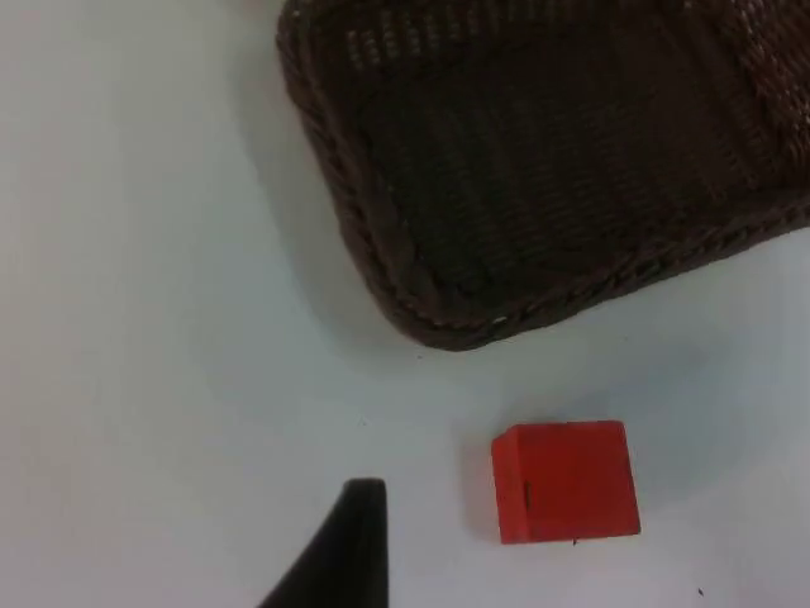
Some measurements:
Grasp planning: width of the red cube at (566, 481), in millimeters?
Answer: 64
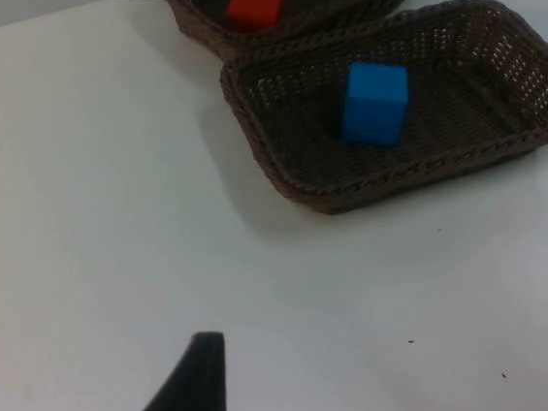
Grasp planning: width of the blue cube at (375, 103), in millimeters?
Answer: 51
